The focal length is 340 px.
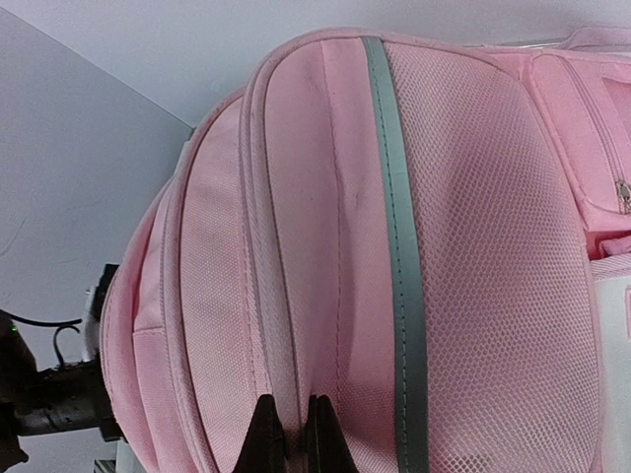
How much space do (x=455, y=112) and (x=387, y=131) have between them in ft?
0.14

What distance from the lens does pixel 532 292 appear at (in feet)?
0.43

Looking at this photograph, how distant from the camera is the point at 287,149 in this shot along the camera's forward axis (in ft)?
0.38

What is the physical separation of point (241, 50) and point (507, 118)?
0.43m

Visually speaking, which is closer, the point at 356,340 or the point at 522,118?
the point at 356,340

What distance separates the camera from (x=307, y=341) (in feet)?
0.31

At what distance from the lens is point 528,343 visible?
123 millimetres

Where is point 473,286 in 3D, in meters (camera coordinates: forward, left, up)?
(0.130, -0.069, -0.021)

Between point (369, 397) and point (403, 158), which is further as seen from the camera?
point (403, 158)

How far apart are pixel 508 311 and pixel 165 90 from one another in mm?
666

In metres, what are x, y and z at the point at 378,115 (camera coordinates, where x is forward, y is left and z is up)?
(0.144, -0.031, 0.054)

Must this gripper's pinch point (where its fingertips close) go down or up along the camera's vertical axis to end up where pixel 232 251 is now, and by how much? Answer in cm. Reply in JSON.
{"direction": "up", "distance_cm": 4.6}

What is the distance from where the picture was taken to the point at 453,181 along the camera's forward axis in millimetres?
141

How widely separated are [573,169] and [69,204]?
2.208 feet

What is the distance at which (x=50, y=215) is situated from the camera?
1.529 feet

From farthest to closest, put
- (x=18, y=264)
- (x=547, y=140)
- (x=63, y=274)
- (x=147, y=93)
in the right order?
(x=147, y=93)
(x=63, y=274)
(x=18, y=264)
(x=547, y=140)

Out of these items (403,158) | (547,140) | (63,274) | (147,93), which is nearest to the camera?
(403,158)

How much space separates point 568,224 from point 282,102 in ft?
0.51

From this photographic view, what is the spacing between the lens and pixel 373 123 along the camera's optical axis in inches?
5.63

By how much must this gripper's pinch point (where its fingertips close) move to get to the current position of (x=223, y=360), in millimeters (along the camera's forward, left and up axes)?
(11, 30, 10)

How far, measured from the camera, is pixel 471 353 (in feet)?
0.40

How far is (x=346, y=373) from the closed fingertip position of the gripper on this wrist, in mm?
26

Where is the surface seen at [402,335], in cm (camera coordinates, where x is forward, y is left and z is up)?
(12.3, -3.6, -3.8)

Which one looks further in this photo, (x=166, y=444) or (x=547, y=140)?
(x=547, y=140)

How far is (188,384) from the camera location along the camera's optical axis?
0.350 ft

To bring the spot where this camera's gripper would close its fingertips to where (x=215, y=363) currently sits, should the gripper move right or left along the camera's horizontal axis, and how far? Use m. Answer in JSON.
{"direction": "left", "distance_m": 0.034}

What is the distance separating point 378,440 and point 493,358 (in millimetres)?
59
